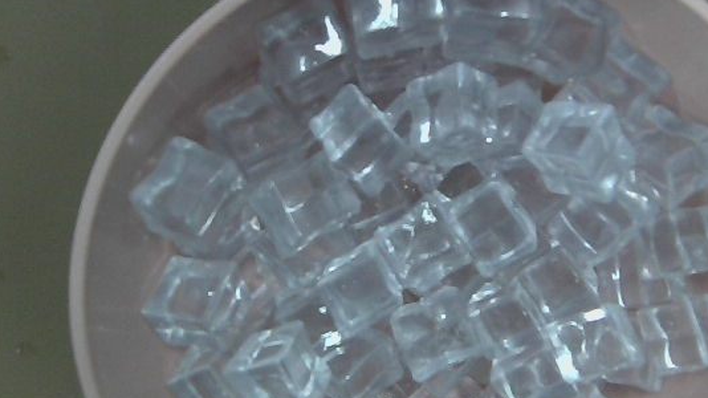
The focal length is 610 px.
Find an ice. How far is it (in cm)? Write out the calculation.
Location: (582, 153)
Edge pixels: (527, 137), (632, 159)
Size in the image = √((632 − 527)² + (159 − 137)²) = 107 px
Real size ≈ 3.1 cm
Depth = focal length × real size ÷ size in the image = 610 × 3.1 ÷ 107 = 17.7 cm
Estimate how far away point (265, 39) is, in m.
0.161
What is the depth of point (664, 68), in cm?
18.0
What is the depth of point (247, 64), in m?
0.168
